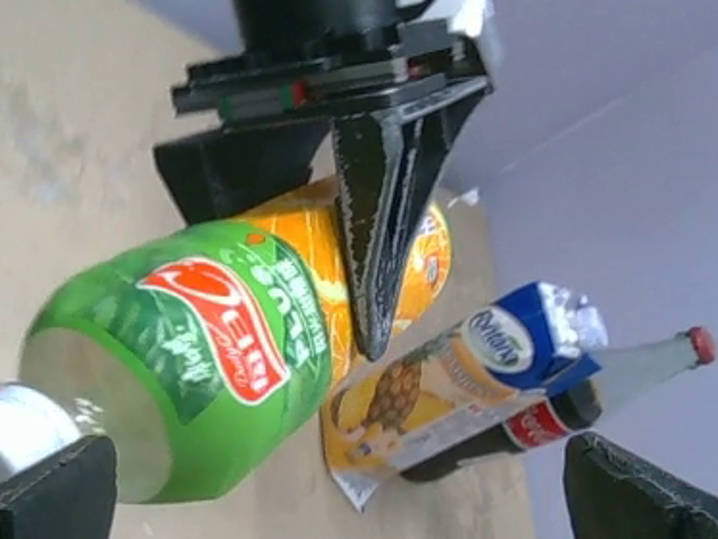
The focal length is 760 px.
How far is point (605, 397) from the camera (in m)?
0.58
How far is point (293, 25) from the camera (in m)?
0.24
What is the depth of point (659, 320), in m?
0.78
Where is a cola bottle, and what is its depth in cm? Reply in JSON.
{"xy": [636, 368], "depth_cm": 55.4}
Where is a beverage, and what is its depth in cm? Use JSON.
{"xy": [201, 343], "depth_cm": 16.6}
